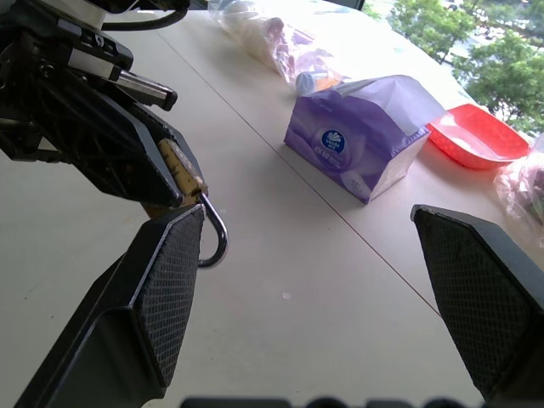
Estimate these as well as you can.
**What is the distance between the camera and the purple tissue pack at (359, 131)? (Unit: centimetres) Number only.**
30.8

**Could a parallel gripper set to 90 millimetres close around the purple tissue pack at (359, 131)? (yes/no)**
no

